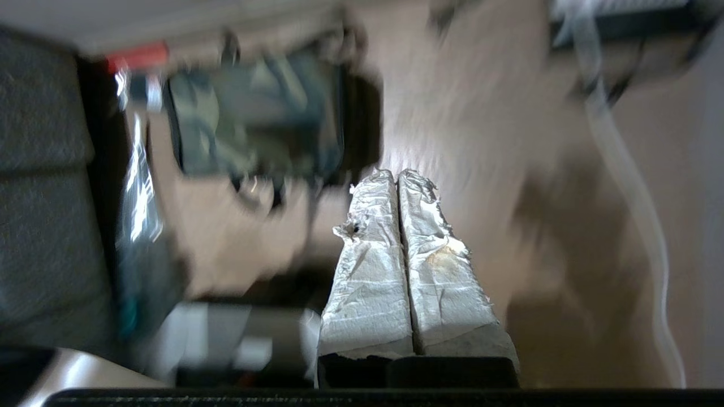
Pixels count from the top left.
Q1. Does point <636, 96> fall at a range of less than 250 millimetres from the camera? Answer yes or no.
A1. No

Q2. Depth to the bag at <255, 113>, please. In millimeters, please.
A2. 609 millimetres

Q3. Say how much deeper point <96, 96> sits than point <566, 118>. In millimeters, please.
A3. 200 millimetres

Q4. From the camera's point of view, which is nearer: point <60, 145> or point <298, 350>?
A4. Point <298, 350>

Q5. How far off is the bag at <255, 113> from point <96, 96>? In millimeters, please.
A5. 506 millimetres

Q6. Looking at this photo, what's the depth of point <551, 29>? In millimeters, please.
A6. 598 millimetres

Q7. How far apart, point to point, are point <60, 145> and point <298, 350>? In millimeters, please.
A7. 625 millimetres

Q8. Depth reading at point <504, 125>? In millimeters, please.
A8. 670 millimetres

